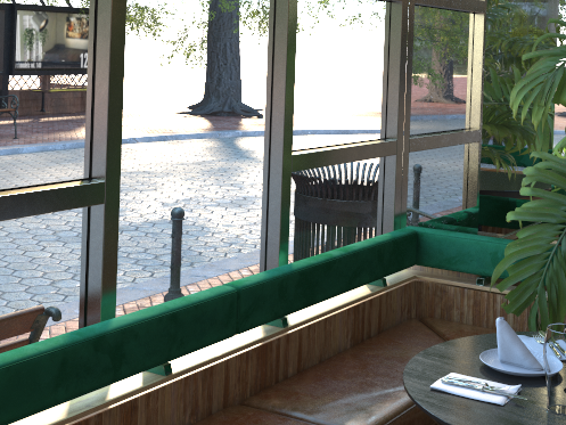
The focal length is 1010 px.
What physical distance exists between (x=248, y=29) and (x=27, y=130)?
1096 millimetres

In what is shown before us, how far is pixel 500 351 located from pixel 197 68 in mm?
1331

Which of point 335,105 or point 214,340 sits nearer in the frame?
point 214,340

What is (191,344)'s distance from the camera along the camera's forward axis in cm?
322

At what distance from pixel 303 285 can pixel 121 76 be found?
45.4 inches

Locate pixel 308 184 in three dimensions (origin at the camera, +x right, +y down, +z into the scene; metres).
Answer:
(0.10, -0.12, 4.10)

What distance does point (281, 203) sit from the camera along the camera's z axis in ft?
12.6

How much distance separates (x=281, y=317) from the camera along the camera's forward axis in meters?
3.66

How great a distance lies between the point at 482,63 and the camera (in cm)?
441

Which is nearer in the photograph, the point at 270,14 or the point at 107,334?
the point at 107,334

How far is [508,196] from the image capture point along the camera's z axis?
4.82 meters

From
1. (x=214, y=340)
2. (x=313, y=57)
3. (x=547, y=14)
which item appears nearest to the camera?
(x=214, y=340)

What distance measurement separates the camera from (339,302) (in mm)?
4096

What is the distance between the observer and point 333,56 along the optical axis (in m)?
4.15

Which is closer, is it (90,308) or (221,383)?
(90,308)

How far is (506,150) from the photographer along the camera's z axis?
4.74 m

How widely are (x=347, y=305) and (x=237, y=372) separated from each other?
2.48 feet

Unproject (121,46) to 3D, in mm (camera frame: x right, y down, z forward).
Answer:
(-482, -492, 2976)

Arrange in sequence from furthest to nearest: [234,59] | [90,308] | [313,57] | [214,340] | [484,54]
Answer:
[484,54] → [313,57] → [234,59] → [214,340] → [90,308]

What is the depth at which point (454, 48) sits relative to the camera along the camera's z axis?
4473 millimetres

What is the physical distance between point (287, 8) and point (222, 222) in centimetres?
83

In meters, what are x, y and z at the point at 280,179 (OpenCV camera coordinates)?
(-0.01, -0.13, 3.83)

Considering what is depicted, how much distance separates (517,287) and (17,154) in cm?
220
